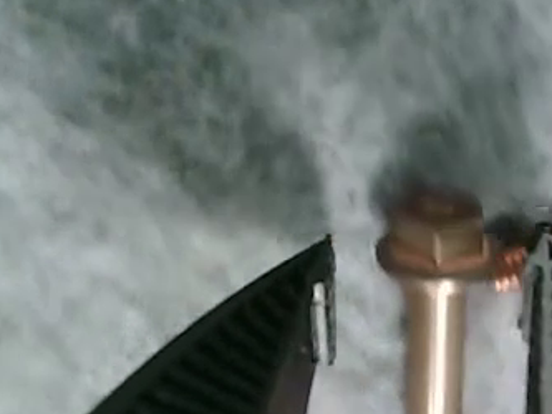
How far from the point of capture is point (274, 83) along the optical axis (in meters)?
0.114

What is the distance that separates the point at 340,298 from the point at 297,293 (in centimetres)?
1.7

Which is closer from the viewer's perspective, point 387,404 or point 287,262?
point 287,262

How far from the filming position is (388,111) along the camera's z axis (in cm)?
11.7

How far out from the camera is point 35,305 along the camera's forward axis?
126mm

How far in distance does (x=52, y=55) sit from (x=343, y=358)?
6.8cm

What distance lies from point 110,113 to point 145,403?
43 mm

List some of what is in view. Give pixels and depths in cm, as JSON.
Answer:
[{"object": "copper bolt", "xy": [431, 335], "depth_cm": 12.1}]

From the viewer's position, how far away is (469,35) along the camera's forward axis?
4.44 inches

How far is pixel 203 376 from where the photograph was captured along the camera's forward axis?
0.101 m

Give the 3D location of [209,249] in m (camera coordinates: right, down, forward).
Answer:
(-0.011, 0.007, 0.124)

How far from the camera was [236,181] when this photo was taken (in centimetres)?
12.0

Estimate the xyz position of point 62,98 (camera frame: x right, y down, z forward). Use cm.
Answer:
(-3.1, -1.6, 11.4)

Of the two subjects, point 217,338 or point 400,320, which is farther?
point 400,320

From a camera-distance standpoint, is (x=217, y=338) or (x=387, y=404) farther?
(x=387, y=404)

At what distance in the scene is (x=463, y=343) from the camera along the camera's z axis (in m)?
0.124

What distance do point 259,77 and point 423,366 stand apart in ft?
0.180

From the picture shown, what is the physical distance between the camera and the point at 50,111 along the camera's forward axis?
0.115 meters
